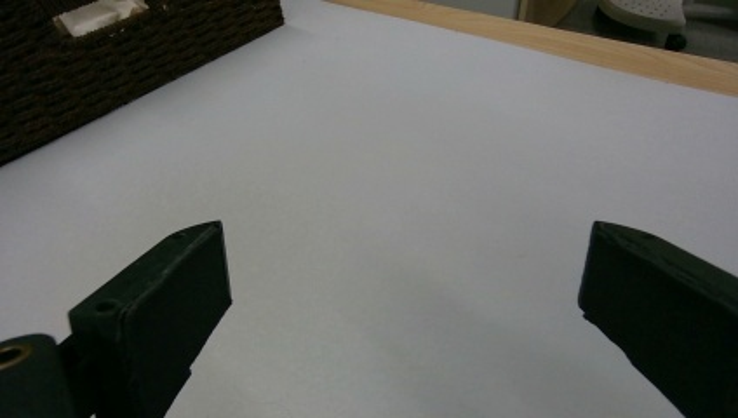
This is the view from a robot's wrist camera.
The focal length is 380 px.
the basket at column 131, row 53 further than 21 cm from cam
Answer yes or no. yes
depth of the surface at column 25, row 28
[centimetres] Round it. 31 cm
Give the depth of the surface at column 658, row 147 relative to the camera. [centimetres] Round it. 26 cm
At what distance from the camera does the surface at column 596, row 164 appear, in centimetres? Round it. 25 cm
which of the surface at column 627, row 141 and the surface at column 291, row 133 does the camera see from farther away the surface at column 291, row 133
